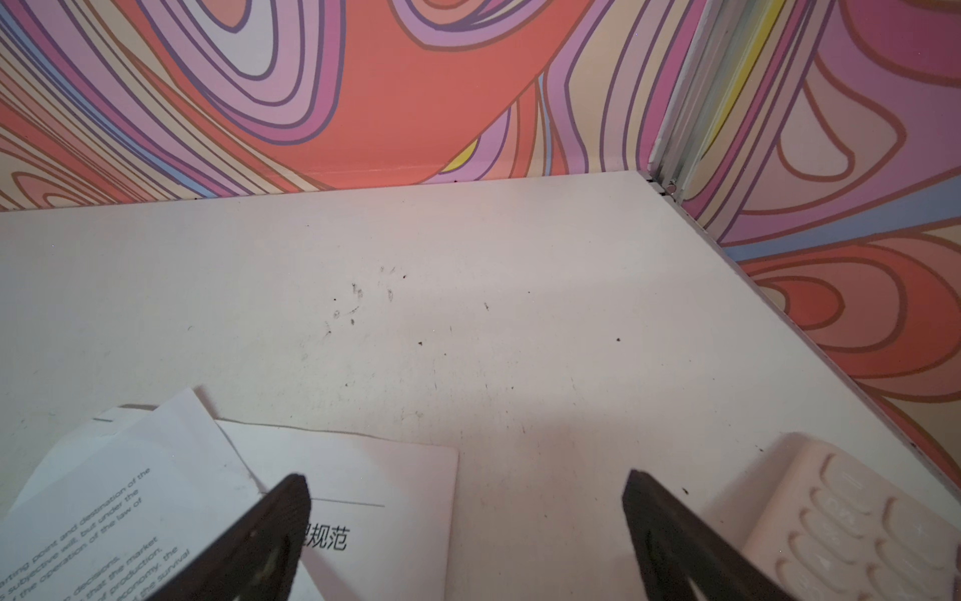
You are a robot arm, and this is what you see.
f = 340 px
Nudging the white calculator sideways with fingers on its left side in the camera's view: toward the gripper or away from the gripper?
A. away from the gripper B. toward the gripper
A
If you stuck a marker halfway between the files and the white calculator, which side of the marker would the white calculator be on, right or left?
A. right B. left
A
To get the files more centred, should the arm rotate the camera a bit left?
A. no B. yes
B
